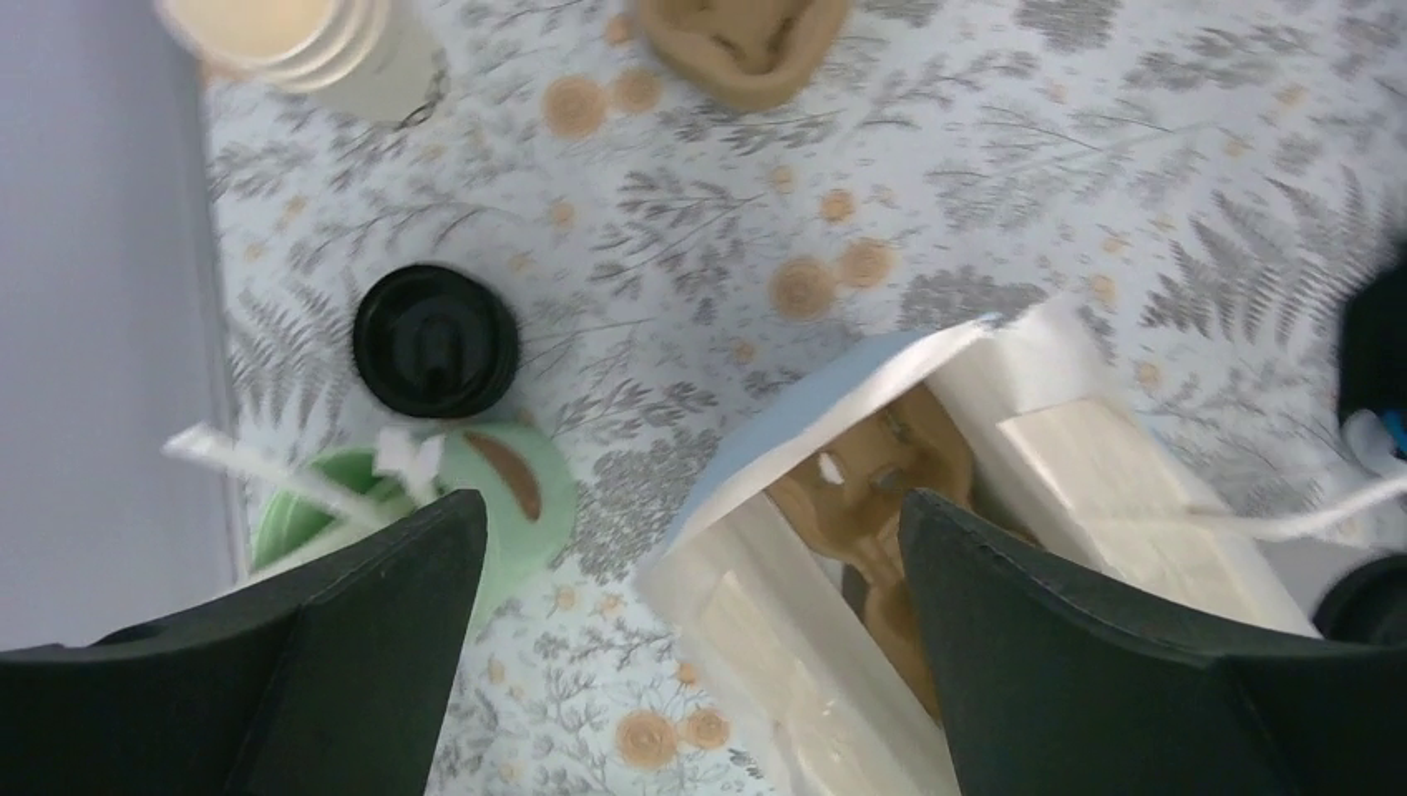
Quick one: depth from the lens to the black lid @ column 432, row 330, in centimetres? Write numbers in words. Forty-two centimetres
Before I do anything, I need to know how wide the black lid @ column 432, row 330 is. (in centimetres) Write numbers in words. Nine centimetres
